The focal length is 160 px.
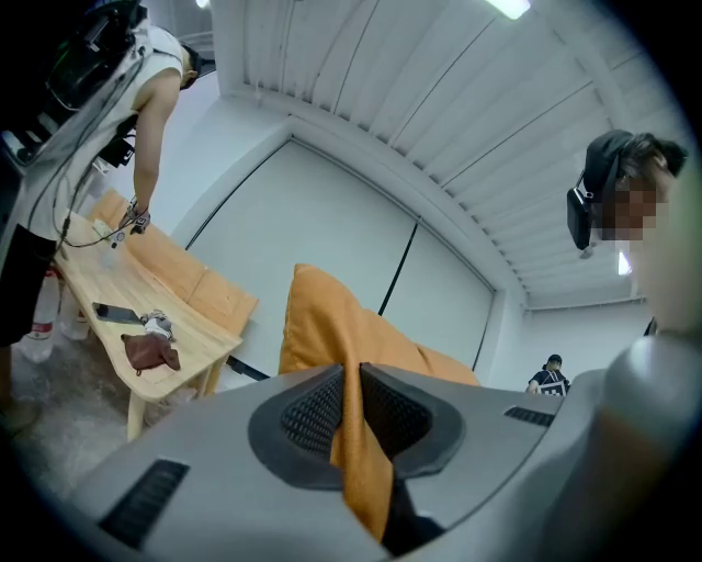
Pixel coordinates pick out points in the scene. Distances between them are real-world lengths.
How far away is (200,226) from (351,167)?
1623 millimetres

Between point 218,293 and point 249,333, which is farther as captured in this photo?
point 249,333

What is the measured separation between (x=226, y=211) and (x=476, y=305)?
308.1 centimetres

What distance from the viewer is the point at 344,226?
149.9cm

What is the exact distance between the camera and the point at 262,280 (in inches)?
48.06

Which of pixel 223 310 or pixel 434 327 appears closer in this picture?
pixel 223 310

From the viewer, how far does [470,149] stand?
42.28 inches

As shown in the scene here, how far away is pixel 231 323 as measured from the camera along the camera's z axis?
0.90 metres

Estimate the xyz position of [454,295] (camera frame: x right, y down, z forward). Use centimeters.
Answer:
(129.8, 13.7, 180.6)

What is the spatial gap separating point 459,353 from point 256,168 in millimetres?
3061

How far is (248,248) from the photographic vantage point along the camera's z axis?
121.8cm

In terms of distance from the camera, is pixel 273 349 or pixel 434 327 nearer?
pixel 273 349

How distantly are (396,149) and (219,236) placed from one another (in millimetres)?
1949

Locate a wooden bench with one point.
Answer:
(120,319)

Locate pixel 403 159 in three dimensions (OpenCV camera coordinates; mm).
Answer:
(607, -1374, 1514)

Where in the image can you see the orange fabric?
[357,439]

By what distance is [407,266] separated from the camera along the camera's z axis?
5.386 feet

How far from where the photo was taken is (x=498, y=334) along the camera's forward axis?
5.789 ft

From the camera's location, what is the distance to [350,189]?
1.59m
